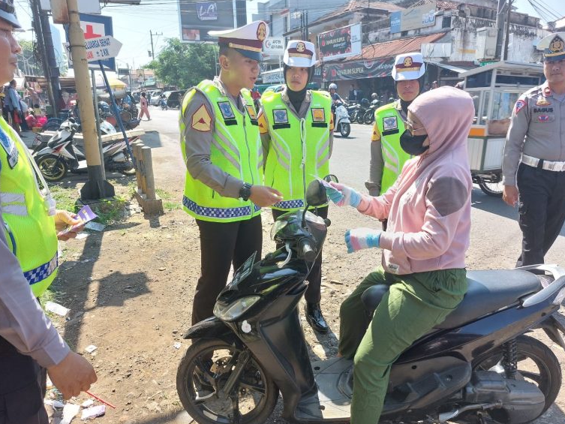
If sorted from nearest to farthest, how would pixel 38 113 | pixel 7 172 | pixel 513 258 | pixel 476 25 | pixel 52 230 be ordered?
pixel 7 172
pixel 52 230
pixel 513 258
pixel 38 113
pixel 476 25

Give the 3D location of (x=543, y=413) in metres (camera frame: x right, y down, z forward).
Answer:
(1.41, 1.09, 2.24)

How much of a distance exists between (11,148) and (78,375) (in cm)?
74

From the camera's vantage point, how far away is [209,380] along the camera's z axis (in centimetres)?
222

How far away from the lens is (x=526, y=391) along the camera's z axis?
2.00 meters

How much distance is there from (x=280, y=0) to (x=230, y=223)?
2344 inches

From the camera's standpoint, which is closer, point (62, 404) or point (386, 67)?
point (62, 404)

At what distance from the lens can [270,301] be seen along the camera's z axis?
1.97 m

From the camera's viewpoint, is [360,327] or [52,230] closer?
[52,230]

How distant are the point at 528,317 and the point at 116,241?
174 inches

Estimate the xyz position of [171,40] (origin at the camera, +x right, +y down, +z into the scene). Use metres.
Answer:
(-13.97, -21.52, 52.56)

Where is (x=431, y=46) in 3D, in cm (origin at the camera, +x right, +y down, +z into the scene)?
(817, -903, 2280)

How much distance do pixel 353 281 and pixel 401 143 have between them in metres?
2.31

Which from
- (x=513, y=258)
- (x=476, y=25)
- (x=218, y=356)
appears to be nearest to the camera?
(x=218, y=356)

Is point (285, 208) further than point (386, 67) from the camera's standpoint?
No

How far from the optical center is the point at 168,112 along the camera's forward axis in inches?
1259

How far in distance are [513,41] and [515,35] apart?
38cm

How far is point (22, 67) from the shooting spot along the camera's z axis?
224 ft

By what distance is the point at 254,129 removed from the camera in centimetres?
257

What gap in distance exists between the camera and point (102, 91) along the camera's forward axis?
22.8 metres

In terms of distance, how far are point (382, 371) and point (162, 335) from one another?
1.85 meters

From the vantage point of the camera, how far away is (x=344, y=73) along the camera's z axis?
1121 inches

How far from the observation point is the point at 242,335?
199cm
